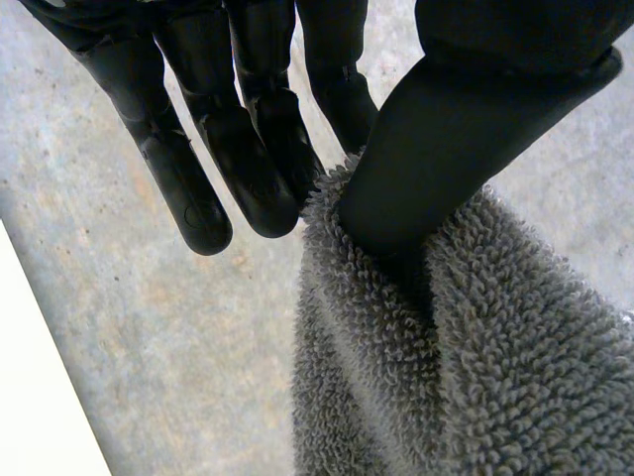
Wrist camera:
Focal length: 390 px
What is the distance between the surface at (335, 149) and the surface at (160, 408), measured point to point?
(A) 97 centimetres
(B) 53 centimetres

B

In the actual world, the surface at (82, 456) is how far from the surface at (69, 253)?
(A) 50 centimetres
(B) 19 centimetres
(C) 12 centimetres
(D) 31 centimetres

D

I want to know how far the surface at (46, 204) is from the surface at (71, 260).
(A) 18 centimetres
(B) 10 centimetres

B

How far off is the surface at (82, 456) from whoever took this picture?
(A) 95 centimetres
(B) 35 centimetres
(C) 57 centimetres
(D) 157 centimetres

C

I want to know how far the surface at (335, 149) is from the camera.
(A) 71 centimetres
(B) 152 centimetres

A

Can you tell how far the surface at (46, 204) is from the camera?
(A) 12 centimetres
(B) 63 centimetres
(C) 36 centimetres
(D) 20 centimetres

B

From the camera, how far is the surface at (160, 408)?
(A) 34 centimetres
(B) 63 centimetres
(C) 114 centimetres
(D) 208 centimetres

B

